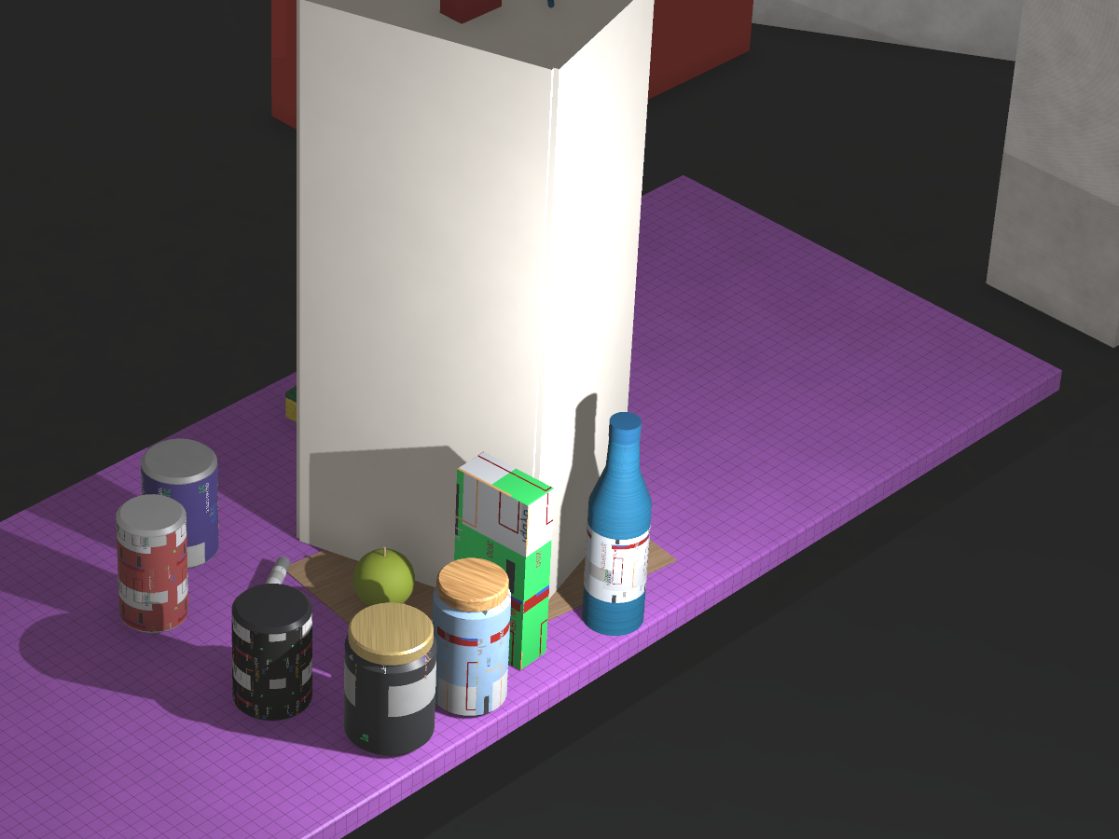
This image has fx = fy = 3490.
camera to the jar seen at <390, 679> distance pls
Answer in m. Tell me briefly. Answer: Close to 3.14 m.
Give the depth of the bottle seen at <617, 535> relative to the camera. Answer in m. Tell me briefly. Answer: Somewhere near 3.29 m.
Depth reading at point <461, 590> (m)? Answer in a sentence. Answer: I'd say 3.18 m.
Depth of the box seen at <510, 540> from the viewer (m)? Tell me briefly. Answer: About 3.24 m from the camera.
how far behind point <545, 638>, depth-wise, is point <83, 238> (m)? Tell me briefly. Answer: By about 1.86 m.
Camera-to-point <656, 48> range (m)? Tell me briefly. Answer: Roughly 5.55 m.
So how far away from us is the can seen at <189, 488> in this picture (m)? Tell me briefly. Answer: Depth: 3.36 m.
What distance separates point <303, 116> from the camera (m)? Tell me briefly. Answer: 3.19 m from the camera.
